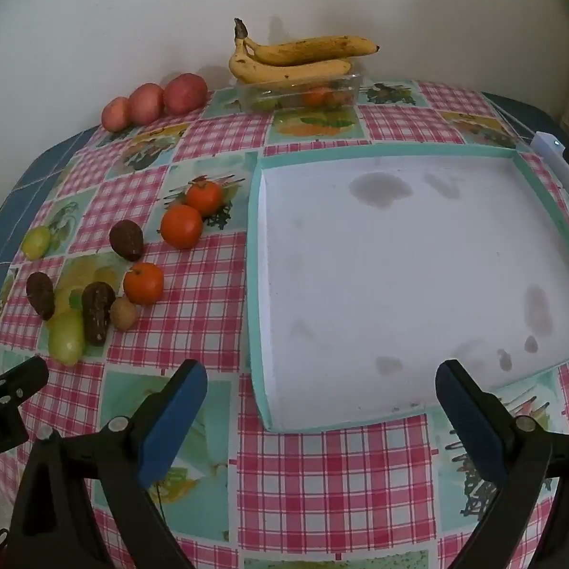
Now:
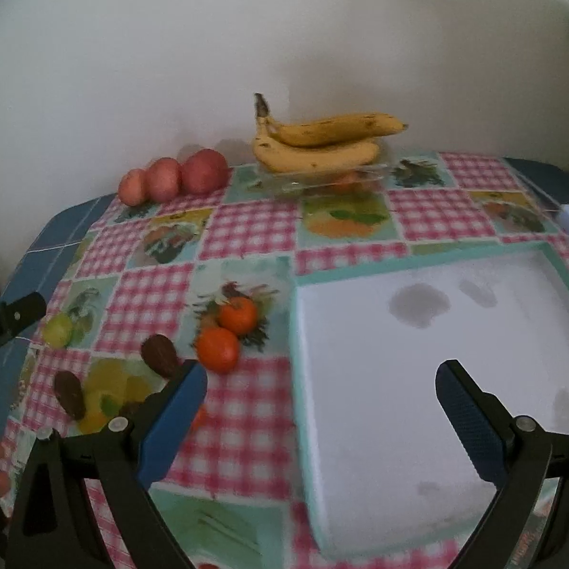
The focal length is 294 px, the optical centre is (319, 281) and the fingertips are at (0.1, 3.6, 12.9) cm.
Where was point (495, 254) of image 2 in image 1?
[461, 154]
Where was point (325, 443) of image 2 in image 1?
[277, 315]
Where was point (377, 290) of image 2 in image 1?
[338, 175]
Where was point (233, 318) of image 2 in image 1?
[198, 197]
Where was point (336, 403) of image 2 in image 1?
[291, 272]
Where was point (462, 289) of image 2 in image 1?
[426, 181]
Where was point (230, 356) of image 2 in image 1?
[192, 229]
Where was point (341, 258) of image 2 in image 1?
[306, 150]
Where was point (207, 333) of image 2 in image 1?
[172, 212]
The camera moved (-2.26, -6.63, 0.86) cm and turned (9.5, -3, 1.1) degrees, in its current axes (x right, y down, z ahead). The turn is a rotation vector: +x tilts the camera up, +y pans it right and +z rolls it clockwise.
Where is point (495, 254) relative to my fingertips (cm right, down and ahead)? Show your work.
Same point in image 1: (461, 154)
Lens distortion: too large to triangulate
Depth: about 27.2 cm
Right of the camera: about 18.8 cm
Down from the camera: about -2.9 cm
From the fingertips = (right, down, depth) - fingertips = (18.8, -2.9, 27.2) - (0.1, 3.6, 12.9) = (18.7, -6.5, 14.3) cm
Would closing now pinch that exact spot? no
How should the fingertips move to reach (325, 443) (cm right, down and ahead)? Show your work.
Same point in image 1: (277, 315)
Lens distortion: too large to triangulate
Depth: about 19.7 cm
Right of the camera: about 0.4 cm
Down from the camera: about 12.2 cm
From the fingertips = (right, down, depth) - fingertips = (0.4, 12.2, 19.7) - (0.1, 3.6, 12.9) = (0.3, 8.6, 6.8) cm
Would closing now pinch that exact spot? no
